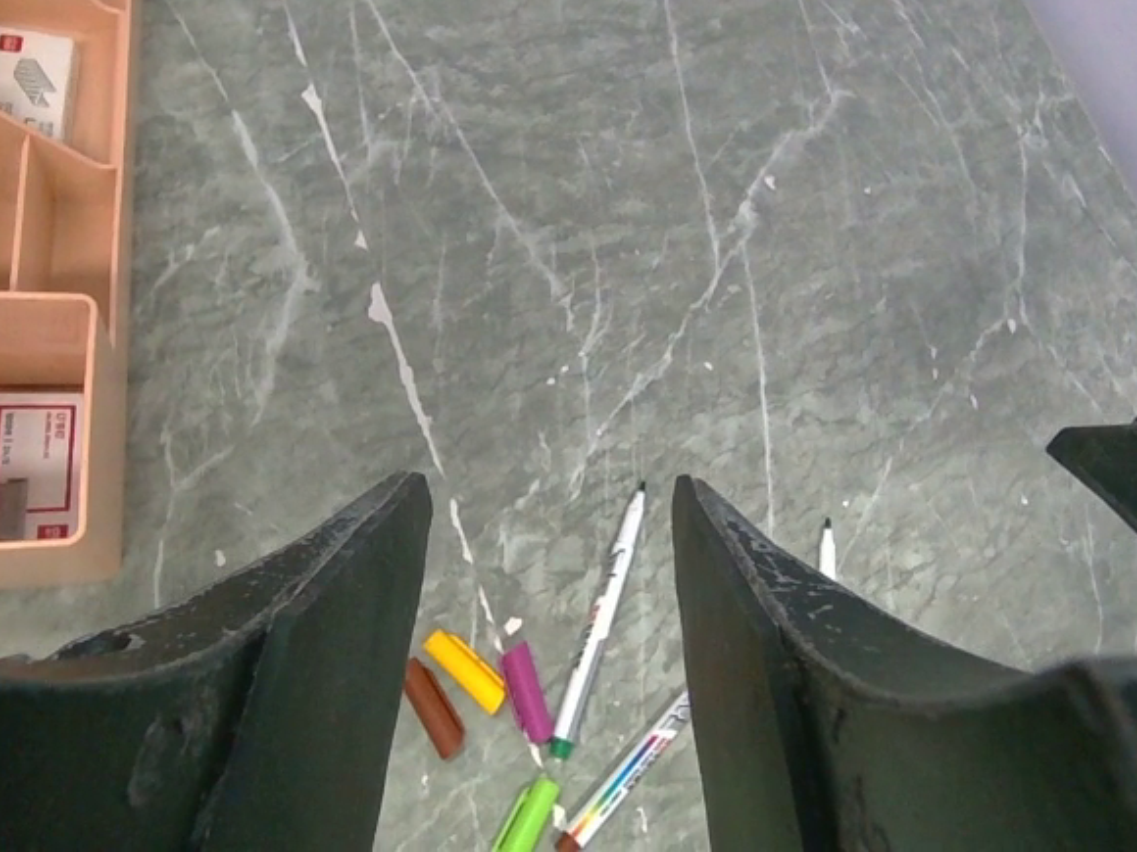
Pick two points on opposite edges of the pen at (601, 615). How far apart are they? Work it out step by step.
Physical size ≈ 13.3 cm
Edges: (556, 757), (644, 483)
Apparent size = √((644 - 556)² + (757 - 483)²) = 288 px
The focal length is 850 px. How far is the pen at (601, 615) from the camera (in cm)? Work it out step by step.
Distance = focal length × physical size / apparent size = 850 × 13.3 / 288 = 39.3 cm
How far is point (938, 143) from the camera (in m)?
0.604
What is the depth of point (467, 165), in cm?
45.8
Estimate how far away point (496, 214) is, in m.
0.454
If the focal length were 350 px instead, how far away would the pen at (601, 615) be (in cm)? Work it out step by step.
Distance = focal length × physical size / apparent size = 350 × 13.3 / 288 = 16.2 cm
